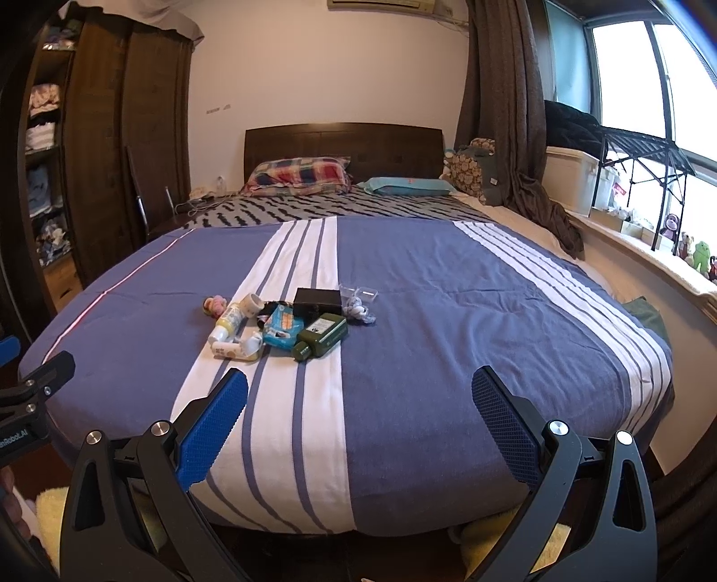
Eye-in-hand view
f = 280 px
Q: Let me know the depth of pixel column 143, row 274. No need to be exact.
A: 58 cm
Q: Let me know the depth of pixel column 211, row 246. No need to be exact.
A: 76 cm
Q: Let me know the depth of pixel column 380, row 454. No need to be exact.
A: 24 cm
Q: Let me know the depth of pixel column 507, row 198. No need to be exact.
A: 138 cm
Q: Let me know the depth of pixel column 350, row 292. No need to be exact.
A: 49 cm
Q: Let me know the depth of pixel column 217, row 355. No need to be exact.
A: 34 cm
Q: distance from camera to pixel column 394, row 292? No need to be exact.
A: 49 cm
Q: Could you tell me how far apart pixel column 143, row 274 and pixel column 507, row 198 really are? No need to be exact.
A: 174 cm
